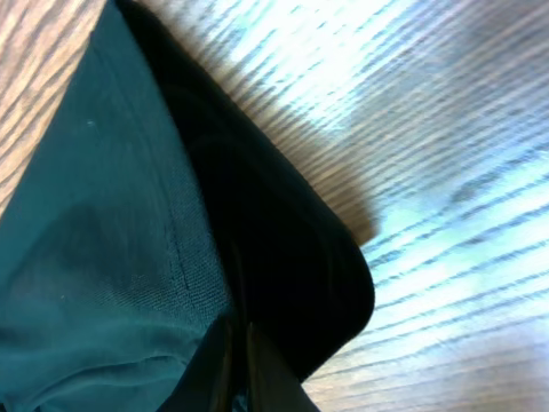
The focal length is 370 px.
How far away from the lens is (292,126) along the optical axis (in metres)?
0.14

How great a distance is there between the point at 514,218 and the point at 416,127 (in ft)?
0.15

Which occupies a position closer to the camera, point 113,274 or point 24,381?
point 113,274

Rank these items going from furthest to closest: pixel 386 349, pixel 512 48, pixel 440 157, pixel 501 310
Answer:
pixel 386 349 → pixel 501 310 → pixel 440 157 → pixel 512 48

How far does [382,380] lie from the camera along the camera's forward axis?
195 mm

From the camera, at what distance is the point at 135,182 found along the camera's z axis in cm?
17.2

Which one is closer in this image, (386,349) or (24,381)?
(386,349)

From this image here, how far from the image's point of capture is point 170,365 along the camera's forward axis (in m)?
0.22

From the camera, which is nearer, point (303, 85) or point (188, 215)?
point (303, 85)

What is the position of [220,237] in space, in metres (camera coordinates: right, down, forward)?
(-0.025, 0.014, 0.164)

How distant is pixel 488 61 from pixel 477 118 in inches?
0.67

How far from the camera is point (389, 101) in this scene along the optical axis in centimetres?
12.7

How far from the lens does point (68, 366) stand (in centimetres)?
26.7

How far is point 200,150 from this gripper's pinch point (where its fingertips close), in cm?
8.4

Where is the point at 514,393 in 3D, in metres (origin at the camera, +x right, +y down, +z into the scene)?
(0.105, 0.082, 0.173)

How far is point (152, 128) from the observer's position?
154 mm

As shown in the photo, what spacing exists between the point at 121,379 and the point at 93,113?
0.18 meters

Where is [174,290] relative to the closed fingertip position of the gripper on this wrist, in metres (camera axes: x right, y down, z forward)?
(-0.042, 0.009, 0.093)

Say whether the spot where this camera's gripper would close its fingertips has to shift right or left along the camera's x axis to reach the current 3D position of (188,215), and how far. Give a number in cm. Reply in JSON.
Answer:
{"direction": "left", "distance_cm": 3.0}

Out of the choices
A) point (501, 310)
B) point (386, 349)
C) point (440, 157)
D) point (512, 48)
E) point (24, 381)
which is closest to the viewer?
point (512, 48)

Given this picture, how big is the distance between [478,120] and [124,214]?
0.515ft

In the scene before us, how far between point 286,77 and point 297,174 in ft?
0.12

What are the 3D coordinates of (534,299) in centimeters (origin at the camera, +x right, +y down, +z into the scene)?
(9.7, 3.5, 14.8)

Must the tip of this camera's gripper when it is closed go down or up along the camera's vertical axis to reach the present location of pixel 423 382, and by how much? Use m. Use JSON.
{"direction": "down", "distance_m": 0.051}

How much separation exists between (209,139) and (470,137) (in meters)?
0.09

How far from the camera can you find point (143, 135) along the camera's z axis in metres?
0.16

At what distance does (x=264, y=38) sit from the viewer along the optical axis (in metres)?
0.13
